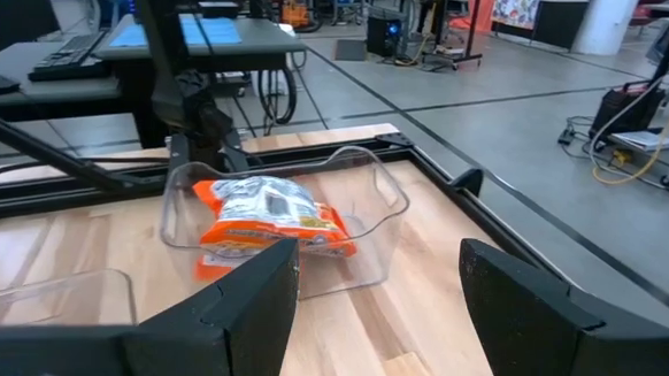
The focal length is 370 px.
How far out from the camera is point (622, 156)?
2.92m

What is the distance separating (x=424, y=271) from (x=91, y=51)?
1.10 meters

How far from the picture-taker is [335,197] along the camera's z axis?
1.932 feet

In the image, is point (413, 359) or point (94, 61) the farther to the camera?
point (94, 61)

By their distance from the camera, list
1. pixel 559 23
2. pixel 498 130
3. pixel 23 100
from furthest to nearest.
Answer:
pixel 559 23, pixel 498 130, pixel 23 100

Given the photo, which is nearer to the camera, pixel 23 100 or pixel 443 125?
pixel 23 100

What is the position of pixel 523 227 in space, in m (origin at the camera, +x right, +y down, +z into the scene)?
(1.108, 0.229, 2.149)

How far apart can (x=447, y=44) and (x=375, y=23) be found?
3.792ft

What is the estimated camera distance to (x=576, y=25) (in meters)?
5.85

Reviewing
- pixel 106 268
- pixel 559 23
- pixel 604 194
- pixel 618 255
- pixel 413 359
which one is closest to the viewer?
pixel 413 359

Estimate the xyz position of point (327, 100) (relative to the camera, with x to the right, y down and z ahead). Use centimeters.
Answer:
(-7.3, -89.8, 387.5)

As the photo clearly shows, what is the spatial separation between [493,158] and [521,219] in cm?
80.3

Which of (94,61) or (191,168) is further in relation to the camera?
(94,61)

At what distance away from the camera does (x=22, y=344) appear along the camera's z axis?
0.117ft

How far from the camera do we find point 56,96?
85.8 centimetres

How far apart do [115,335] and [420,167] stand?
697mm

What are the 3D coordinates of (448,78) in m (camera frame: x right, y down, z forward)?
(1.450, -1.381, 4.699)

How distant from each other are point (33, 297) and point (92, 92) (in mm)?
611

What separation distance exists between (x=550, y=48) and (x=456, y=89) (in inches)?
131.55

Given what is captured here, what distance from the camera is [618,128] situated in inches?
119.80

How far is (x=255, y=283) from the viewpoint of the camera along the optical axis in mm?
76

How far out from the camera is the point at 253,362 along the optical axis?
7.0 centimetres

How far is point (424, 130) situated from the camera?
328.5 cm
